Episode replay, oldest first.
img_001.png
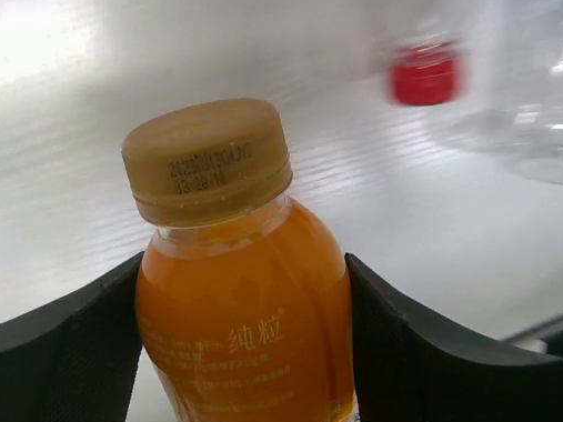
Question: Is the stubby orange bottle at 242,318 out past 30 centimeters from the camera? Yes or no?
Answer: No

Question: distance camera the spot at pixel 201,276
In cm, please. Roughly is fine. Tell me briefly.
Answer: It's about 11 centimeters away.

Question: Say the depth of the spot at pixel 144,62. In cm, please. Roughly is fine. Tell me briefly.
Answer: About 19 centimeters.

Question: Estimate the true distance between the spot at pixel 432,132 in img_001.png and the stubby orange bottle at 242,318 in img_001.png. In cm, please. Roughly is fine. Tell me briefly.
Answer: The distance is about 18 centimeters.

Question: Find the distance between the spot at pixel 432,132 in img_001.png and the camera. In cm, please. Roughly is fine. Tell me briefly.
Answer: It's roughly 25 centimeters from the lens.

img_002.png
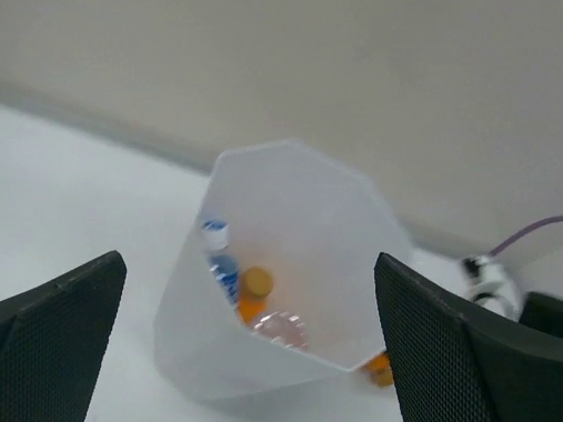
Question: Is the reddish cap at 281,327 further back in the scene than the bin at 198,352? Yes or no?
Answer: Yes

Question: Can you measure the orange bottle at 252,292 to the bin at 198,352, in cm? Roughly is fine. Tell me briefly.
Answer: The distance is about 15 centimeters.

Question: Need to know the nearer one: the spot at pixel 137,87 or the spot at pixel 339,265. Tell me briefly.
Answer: That would be the spot at pixel 339,265.

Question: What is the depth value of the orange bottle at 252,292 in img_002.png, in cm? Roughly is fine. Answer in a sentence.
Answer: The orange bottle at 252,292 in img_002.png sits about 52 centimeters away.

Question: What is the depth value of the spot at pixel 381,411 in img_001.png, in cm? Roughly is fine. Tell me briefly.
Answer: The depth is 10 centimeters.

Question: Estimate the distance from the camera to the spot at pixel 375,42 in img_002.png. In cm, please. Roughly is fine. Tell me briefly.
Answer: About 54 centimeters.

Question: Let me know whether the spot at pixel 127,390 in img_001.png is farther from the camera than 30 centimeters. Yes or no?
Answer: No

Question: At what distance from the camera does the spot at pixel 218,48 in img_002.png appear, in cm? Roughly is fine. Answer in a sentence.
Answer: The spot at pixel 218,48 in img_002.png sits about 56 centimeters away.

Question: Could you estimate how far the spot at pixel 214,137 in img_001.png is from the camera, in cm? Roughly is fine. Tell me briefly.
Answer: It's roughly 10 centimeters from the lens.

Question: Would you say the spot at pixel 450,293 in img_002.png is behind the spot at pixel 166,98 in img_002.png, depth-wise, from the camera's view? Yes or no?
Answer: No

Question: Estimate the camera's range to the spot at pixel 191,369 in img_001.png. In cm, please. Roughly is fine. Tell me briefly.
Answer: 11 centimeters, roughly.

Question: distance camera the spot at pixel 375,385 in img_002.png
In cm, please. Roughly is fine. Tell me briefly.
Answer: 66 centimeters or so.

